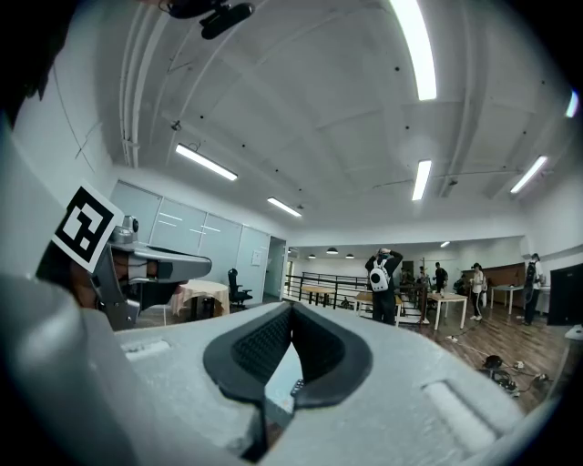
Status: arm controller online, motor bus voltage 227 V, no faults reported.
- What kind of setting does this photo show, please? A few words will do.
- A large indoor workspace
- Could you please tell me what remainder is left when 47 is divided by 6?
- The remainder is 5 when 47 is divided by 6.
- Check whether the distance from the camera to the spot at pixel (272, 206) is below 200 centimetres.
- No
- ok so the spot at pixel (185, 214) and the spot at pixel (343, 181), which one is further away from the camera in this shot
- The spot at pixel (343, 181)
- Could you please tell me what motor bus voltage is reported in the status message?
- The reported motor bus voltage is 227 V.
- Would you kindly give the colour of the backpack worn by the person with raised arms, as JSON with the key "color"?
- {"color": "white"}
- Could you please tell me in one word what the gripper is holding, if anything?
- Nothing
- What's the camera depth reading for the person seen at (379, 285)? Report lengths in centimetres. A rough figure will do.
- 194 centimetres
